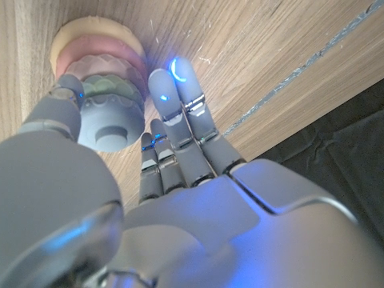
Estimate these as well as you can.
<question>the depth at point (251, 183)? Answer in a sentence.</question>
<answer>The depth is 75 mm.</answer>
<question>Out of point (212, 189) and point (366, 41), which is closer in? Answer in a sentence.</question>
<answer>It's point (212, 189).</answer>
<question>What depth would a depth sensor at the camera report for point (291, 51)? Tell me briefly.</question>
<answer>Approximately 269 mm.</answer>
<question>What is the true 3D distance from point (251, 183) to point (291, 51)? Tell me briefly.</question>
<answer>Around 260 mm, point to point.</answer>
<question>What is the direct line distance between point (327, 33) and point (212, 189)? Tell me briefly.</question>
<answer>Roughly 296 mm.</answer>
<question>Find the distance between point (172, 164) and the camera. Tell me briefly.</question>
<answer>Roughly 121 mm.</answer>
